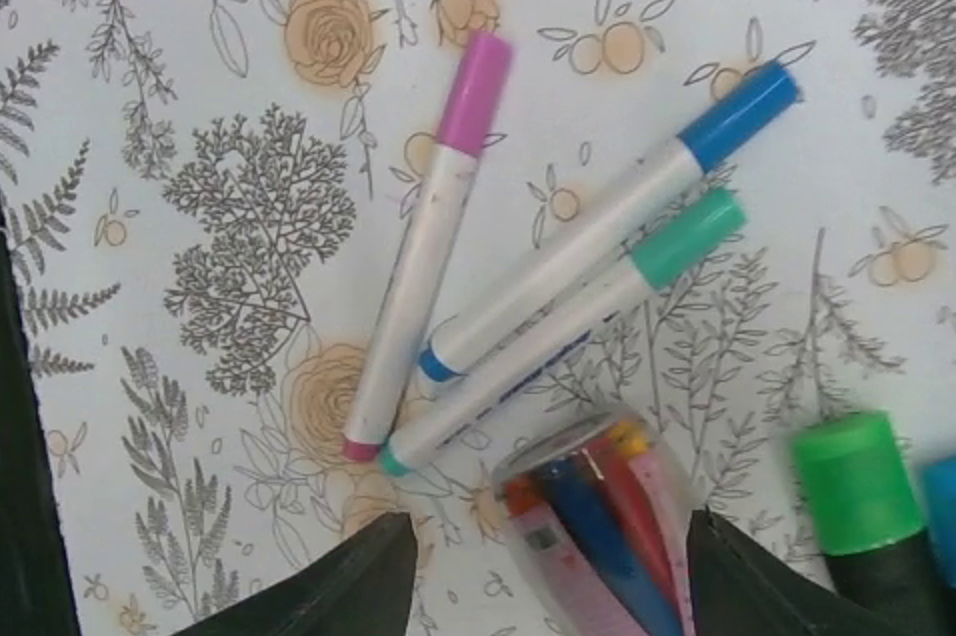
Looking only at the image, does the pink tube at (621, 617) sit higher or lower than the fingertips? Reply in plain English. The pink tube at (621, 617) is lower in the image.
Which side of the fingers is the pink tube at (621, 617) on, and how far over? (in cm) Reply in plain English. The arm's lateral step to align the jaws with the pink tube at (621, 617) is 1.7 cm to the right.
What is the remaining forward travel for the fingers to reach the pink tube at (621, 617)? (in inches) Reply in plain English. Looking down the gripper's axis, the fingertips are behind the pink tube at (621, 617) by 0.2 in.
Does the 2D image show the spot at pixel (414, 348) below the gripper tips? No.
